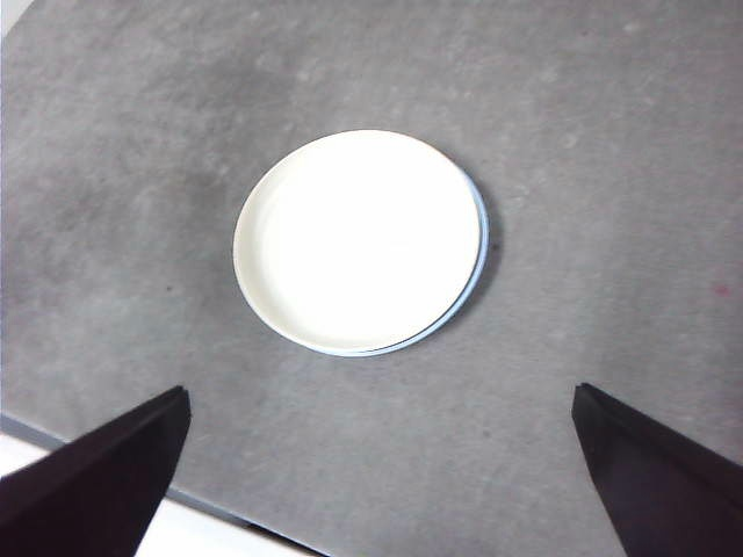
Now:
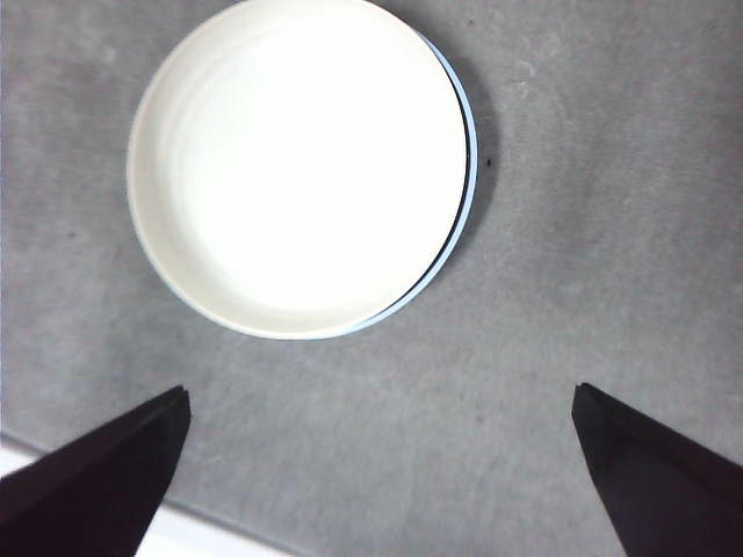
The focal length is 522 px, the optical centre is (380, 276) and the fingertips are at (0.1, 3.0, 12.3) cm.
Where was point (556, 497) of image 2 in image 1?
[550, 500]
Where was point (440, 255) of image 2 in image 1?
[457, 301]
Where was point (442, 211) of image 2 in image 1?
[460, 268]
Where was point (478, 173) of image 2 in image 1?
[487, 253]
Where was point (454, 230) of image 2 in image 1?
[469, 283]
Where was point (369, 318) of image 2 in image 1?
[400, 342]
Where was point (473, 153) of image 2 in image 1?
[483, 236]
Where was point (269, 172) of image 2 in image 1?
[333, 245]
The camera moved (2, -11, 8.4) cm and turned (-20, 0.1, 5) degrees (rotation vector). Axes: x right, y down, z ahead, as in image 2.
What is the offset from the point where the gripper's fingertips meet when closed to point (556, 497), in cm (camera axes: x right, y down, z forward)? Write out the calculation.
Same point in image 1: (550, 500)
Lens distortion: small
With the camera's turn undone = (550, 500) rotated by (20, -0.1, -5) degrees = (546, 292)
Shift in y = 292 - 497 = -205 px
Pixels from centre = 292 - 276 = 16 px
Depth = (focal length * move down - pixels from centre * move ahead) / shift = (522 * (-11) - 16 * 8.4) / (-205) = (-5742 - 134.4) / (-205) = -5876.4 / (-205) = 28.7 cm
Right of the camera: about 9.5 cm
Down from the camera: about 12.0 cm
From the fingertips = (right, down, depth) - fingertips = (9.5, 12.0, 28.7) - (0.1, 3.0, 12.3) = (9.4, 9.0, 16.4) cm
Between the fingers? no
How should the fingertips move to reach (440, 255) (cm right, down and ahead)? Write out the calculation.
Same point in image 1: (457, 301)
Lens distortion: small
With the camera's turn undone = (457, 301) rotated by (20, -0.1, -5) degrees = (453, 107)
Shift in y = 107 - 255 = -148 px
Pixels from centre = 107 - 276 = -169 px
Depth = (focal length * move down - pixels from centre * move ahead) / shift = (522 * (-11) - (-169) * 8.4) / (-148) = (-5742 - (-1419.6)) / (-148) = -4322.4 / (-148) = 29.2 cm
Right of the camera = (x - centre x) * depth / focal length = (440 - 380) * 29.2 / 522 = 3.4 cm
Down from the camera = (y - centre y) * depth / focal length = (255 - 276) * 29.2 / 522 = -1.2 cm
From the fingertips = (right, down, depth) - fingertips = (3.4, -1.2, 29.2) - (0.1, 3.0, 12.3) = (3.3, -4.2, 16.9) cm
Between the fingers? no
